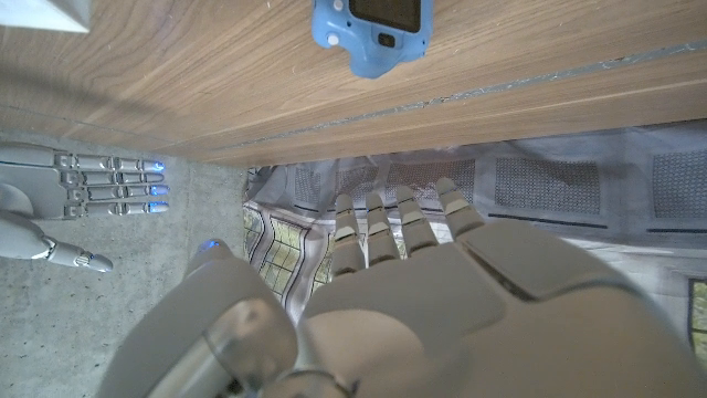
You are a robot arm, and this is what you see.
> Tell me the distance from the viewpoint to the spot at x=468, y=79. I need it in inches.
11.8 in
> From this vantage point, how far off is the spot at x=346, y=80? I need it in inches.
12.2 in
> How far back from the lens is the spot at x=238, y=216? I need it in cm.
102.5 cm
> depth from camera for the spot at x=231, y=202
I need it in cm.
100.5 cm
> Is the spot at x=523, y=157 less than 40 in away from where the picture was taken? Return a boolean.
true
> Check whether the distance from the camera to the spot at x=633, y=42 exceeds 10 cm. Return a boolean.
true
